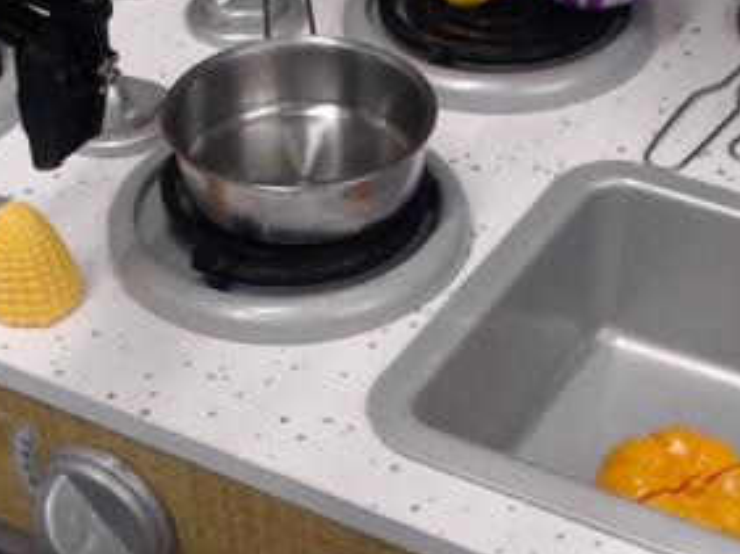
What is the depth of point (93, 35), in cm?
48.2
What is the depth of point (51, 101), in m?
0.496
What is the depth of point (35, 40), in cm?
48.7
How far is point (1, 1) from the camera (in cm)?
50.2
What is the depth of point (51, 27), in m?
0.485
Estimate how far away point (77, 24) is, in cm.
48.7
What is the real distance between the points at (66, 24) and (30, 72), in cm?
1.9
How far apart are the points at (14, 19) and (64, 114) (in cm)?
3.3
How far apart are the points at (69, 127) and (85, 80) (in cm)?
3.3
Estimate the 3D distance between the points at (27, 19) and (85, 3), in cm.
3.2
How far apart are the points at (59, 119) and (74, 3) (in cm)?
4.1
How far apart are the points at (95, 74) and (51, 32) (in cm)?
1.8
